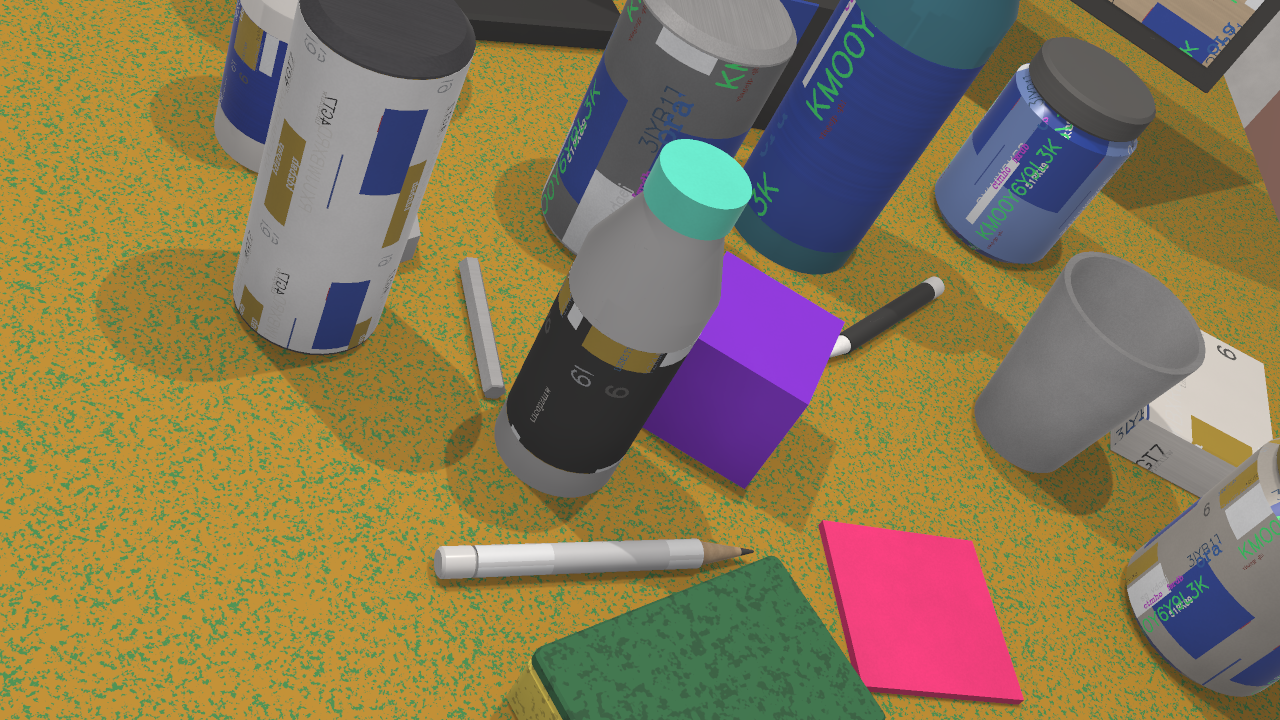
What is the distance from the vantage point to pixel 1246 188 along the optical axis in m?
0.84

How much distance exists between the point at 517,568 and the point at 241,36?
222 millimetres

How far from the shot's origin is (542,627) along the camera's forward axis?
418 millimetres

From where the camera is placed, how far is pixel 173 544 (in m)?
0.39

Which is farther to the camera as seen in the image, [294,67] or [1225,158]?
[1225,158]

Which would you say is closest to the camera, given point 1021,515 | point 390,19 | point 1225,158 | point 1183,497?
point 390,19

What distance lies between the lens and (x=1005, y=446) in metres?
0.56

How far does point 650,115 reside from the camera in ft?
1.59

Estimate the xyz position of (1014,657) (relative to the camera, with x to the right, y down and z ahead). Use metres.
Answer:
(0.144, 0.114, 0.490)

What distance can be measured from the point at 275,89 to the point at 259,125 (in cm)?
1.9

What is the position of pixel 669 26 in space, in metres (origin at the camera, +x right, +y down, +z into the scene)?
(0.011, -0.121, 0.462)

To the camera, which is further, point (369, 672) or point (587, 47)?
point (587, 47)

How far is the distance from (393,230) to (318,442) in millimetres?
77

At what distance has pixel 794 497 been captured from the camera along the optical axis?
500 millimetres

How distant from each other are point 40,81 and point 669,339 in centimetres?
27.7

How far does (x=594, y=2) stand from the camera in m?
0.65

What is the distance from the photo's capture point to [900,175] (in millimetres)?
564
